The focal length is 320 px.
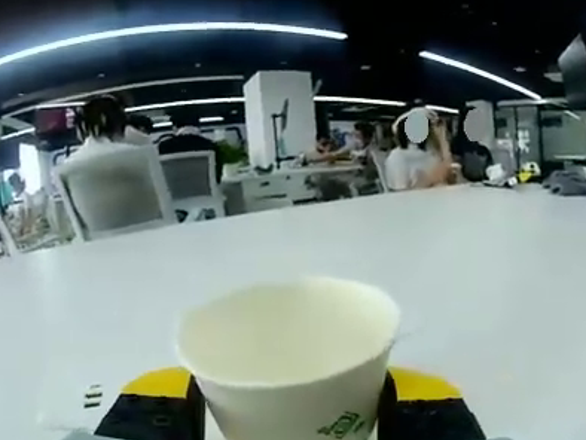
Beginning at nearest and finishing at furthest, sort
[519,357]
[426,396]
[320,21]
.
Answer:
[426,396], [519,357], [320,21]

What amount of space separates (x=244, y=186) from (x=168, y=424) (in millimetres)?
2393

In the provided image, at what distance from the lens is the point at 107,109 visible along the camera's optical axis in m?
1.012

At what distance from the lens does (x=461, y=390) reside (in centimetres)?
15.0

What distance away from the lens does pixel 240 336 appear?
11.8 cm

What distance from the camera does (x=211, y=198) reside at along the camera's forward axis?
1.985m

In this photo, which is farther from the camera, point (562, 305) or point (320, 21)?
point (320, 21)

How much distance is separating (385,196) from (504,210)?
36.9cm

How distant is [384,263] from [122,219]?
1.076 meters

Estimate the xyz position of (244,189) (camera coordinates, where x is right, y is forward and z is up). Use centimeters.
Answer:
(-37.6, 242.3, 23.7)

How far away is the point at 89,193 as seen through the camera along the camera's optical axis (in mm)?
1026

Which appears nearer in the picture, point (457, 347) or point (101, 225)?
point (457, 347)

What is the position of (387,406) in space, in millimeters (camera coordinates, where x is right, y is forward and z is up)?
(31, 88, -62)

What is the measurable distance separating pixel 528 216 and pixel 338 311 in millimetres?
643

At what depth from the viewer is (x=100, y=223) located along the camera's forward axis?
1.078m

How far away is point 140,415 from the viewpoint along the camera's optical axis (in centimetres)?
7.5

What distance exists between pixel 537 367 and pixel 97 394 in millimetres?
302

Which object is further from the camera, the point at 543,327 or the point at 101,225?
the point at 101,225

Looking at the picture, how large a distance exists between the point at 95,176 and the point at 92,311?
929mm

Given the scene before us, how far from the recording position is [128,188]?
3.596 ft

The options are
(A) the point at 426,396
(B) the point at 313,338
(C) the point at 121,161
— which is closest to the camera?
(A) the point at 426,396

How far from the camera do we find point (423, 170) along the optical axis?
1.475 meters

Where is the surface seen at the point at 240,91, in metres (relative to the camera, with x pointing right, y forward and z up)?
(-0.961, 5.328, 2.332)
